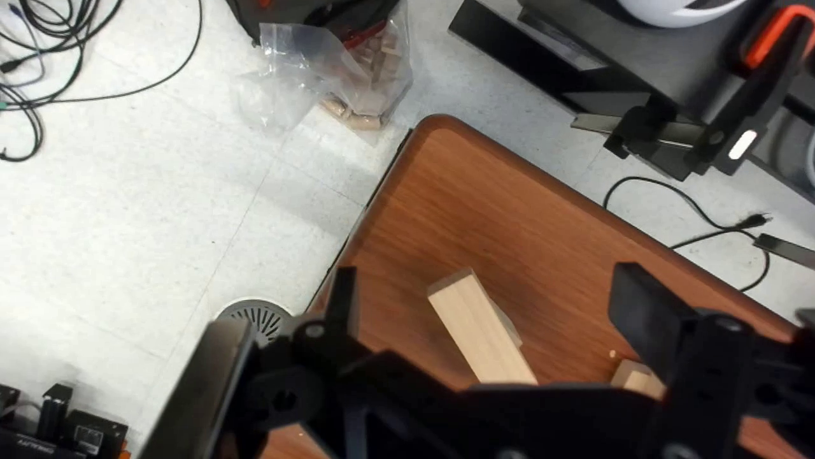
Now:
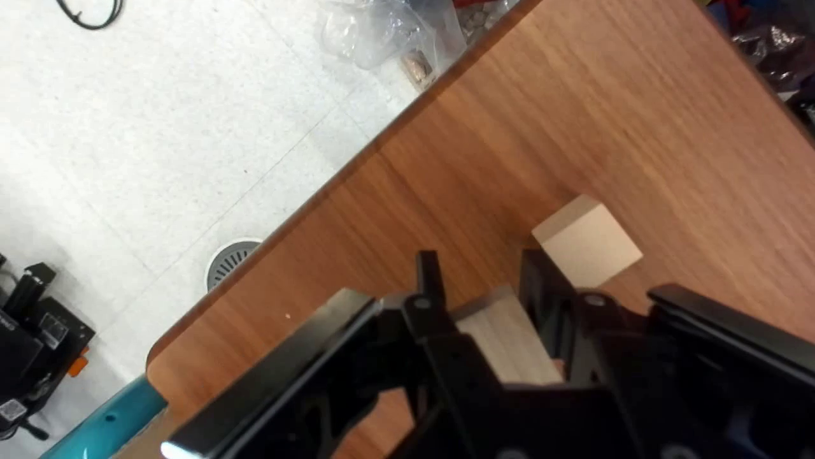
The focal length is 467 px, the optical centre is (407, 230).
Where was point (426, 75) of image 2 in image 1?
[345, 109]
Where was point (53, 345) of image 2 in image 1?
[95, 451]
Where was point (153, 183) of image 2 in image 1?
[132, 279]
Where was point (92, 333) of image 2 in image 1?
[125, 428]
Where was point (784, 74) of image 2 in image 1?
hidden
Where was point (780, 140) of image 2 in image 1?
[585, 223]
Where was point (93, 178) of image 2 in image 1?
[75, 293]
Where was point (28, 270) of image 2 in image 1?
[46, 396]
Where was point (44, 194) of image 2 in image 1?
[34, 322]
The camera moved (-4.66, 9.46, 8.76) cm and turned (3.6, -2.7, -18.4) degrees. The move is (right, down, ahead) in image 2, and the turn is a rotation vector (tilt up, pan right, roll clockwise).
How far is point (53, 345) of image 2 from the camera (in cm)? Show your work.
Same point in image 1: (95, 451)
Lens distortion: small
Corrected for the turn = (95, 451) rotated by (-3.6, 2.7, 18.4) degrees = (61, 372)
Disparity in y = 372 - 345 = 27 px
Pixels from centre = 372 - 230 = 142 px
Depth = (focal length * move down - pixels from centre * move ahead) / disparity = (467 * 9.46 - 142 * 8.76) / 27 = (4417.82 - 1243.92) / 27 = 3173.9 / 27 = 117.6 cm
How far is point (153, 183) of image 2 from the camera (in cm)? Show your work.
Same point in image 1: (132, 279)
Lens distortion: small
Corrected for the turn = (132, 279) rotated by (-3.6, 2.7, 18.4) degrees = (154, 223)
Disparity in y = 223 - 183 = 40 px
Pixels from centre = 223 - 230 = -7 px
Depth = (focal length * move down - pixels from centre * move ahead) / disparity = (467 * 9.46 - (-7) * 8.76) / 40 = (4417.82 - (-61.32)) / 40 = 4479.14 / 40 = 112.0 cm
